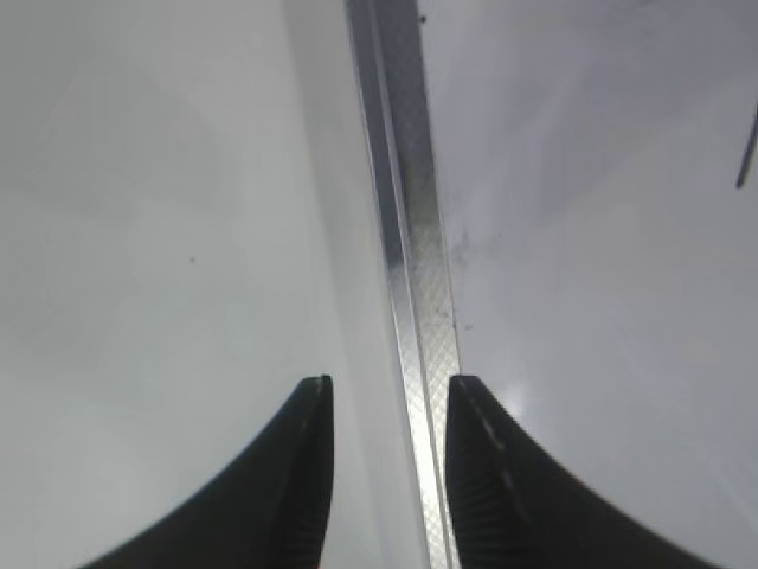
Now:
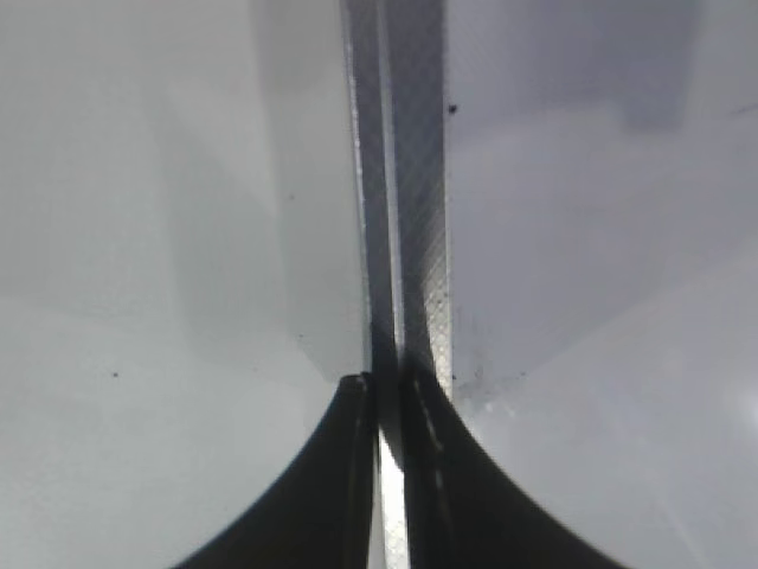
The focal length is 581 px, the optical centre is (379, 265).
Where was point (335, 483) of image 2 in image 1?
on the gripper
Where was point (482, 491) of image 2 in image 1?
on the gripper
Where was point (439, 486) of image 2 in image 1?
on the gripper
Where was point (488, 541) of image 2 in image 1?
on the gripper
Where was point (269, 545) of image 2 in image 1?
on the gripper
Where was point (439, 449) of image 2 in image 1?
on the gripper
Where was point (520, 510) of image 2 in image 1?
on the gripper
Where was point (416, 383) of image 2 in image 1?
on the gripper
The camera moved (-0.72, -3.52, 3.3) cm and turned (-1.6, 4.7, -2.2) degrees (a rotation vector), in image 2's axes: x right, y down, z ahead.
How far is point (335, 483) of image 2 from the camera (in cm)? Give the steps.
Same point in image 1: it moves with the camera, so can't triangulate
Depth ≈ 7.8 cm
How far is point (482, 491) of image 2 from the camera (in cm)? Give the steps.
Same point in image 1: it moves with the camera, so can't triangulate
Depth ≈ 7.7 cm
